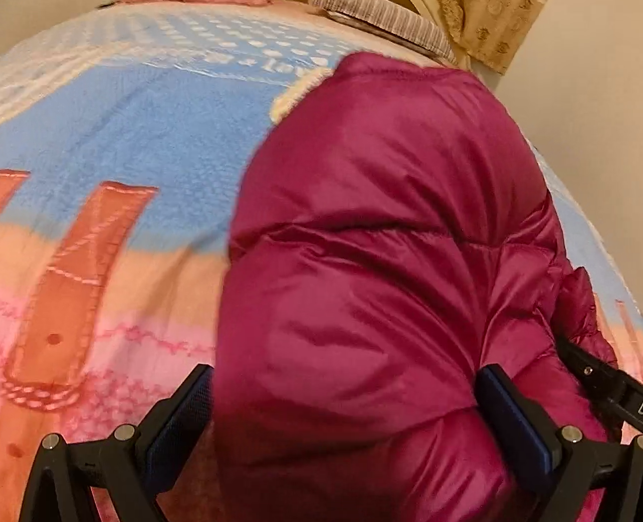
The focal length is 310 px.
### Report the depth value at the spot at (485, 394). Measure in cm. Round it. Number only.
9

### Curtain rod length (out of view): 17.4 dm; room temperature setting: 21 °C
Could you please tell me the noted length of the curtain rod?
17.4 dm

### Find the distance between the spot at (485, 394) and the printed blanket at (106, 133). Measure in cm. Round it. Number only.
31

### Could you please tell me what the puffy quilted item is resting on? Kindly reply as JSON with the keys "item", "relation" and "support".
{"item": "magenta puffy quilted item", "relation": "on", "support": "bed with a colourful printed cover"}

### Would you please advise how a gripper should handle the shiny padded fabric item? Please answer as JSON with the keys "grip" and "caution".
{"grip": "pinch a thick fold of the fabric gently but firmly and lift slowly", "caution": "avoid snagging or tearing the thin shiny outer fabric"}

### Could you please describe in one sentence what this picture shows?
A magenta quilted puffy garment lies on a bed with a colourful printed cover, with black gripper jaws reaching in from the bottom and right of the view.

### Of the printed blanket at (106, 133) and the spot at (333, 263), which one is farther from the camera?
printed blanket at (106, 133)

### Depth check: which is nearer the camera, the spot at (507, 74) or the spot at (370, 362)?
spot at (370, 362)

